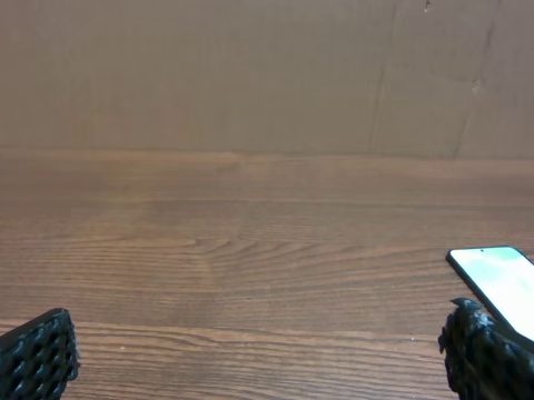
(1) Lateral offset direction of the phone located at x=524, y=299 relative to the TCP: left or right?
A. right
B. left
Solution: A. right
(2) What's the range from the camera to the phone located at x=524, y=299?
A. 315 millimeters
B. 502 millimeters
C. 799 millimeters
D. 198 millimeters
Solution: A. 315 millimeters
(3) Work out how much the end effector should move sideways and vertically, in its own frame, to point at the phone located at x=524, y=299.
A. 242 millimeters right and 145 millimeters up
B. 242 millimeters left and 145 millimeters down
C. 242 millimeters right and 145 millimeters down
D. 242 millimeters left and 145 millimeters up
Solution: C. 242 millimeters right and 145 millimeters down
